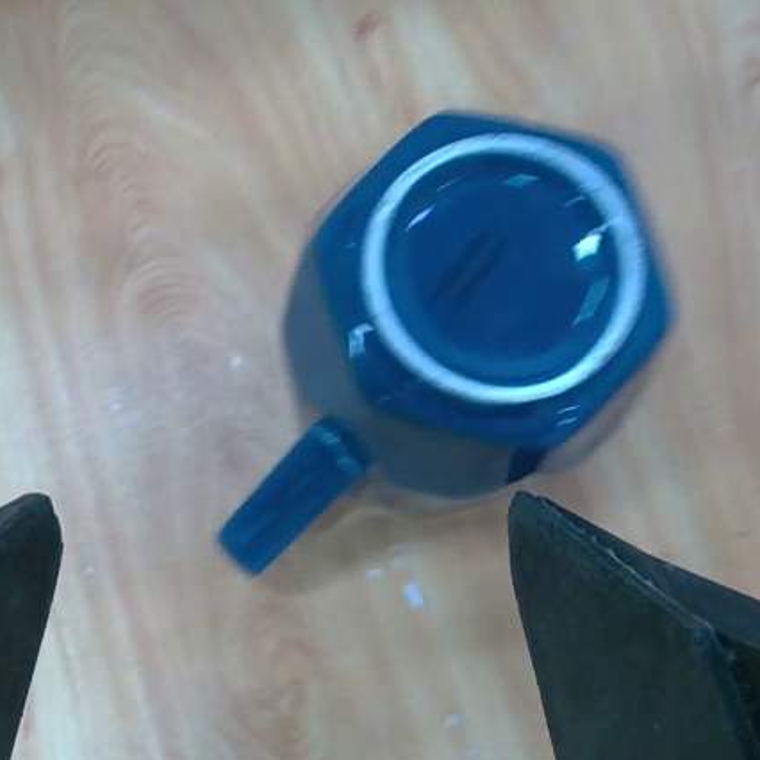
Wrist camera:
> If someone pokes the left side of the handle from the camera's perspective, does it slide farther or closer with respect to the blue mug?
closer
> If the photo is rotated 90 degrees clockwise, which ends up farther right: the handle or the blue mug?
the blue mug
> Suppose the robot spins its wrist half a turn around the camera's viewing axis. Would the blue mug then appear right or left of the handle?
left
